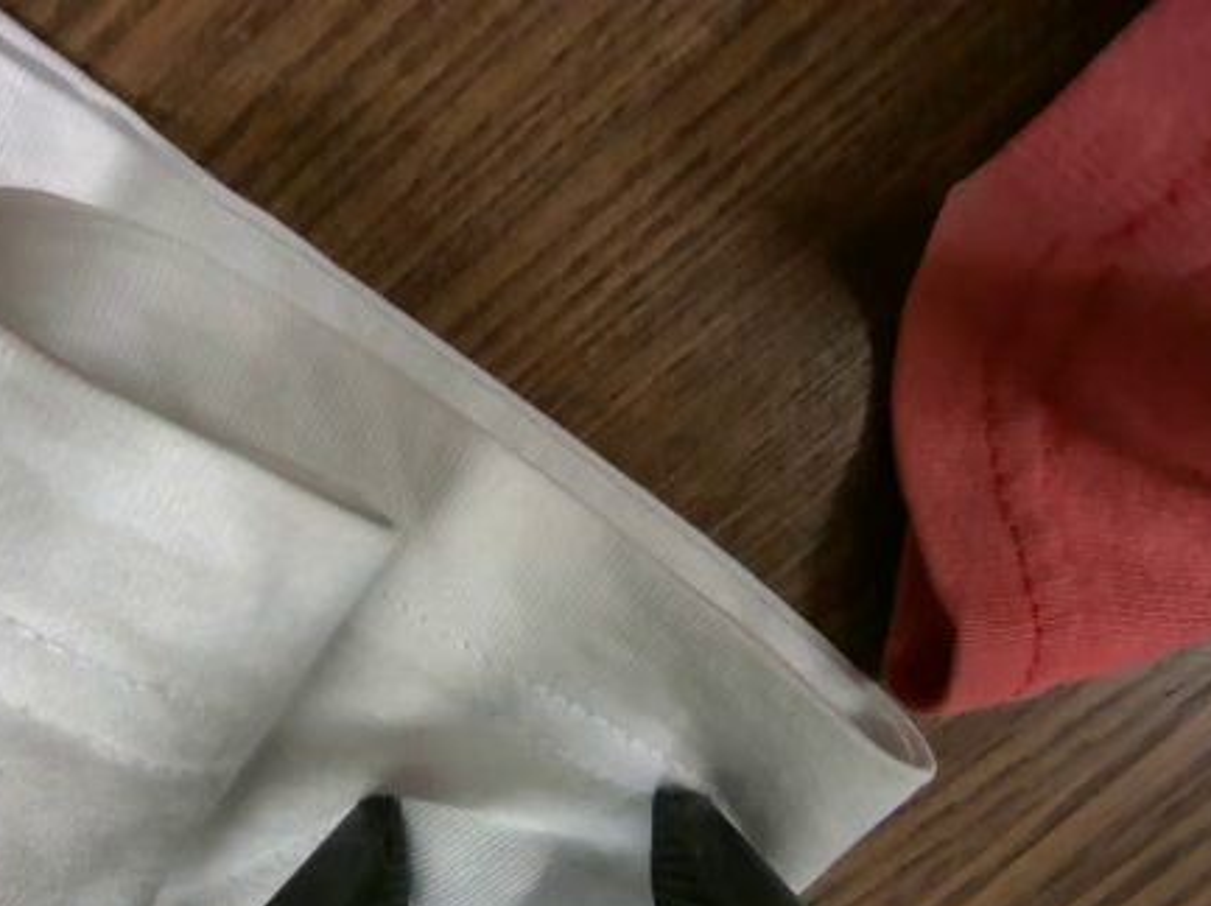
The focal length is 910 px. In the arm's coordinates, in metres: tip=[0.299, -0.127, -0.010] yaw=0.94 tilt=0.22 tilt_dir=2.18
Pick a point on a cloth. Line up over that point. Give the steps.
Cloth: pixel (1173, 381)
Going straight down, the gripper lands at: (550, 817)
Offset right in the image: about 0.053 m
Offset up in the image: about 0.048 m
Image right, in the arm's axes = (cos(yaw), sin(yaw)) = (cos(0.94), sin(0.94)) = (0.590, 0.808)
Image up, in the arm's axes = (-sin(yaw), cos(yaw)) = (-0.808, 0.590)
Move = offset right * image right + offset up * image up = 0.053 * (0.590, 0.808) + 0.048 * (-0.808, 0.590) = (-0.008, 0.071) m
Target = tip + move = (0.299, -0.127) + (-0.008, 0.071) = (0.291, -0.056) m
Distance to move = sqrt((-0.008)^2 + 0.071^2) = 0.071 m
Lined up before moving (within 0.02 m)? 0.071 >= 0.02, so no
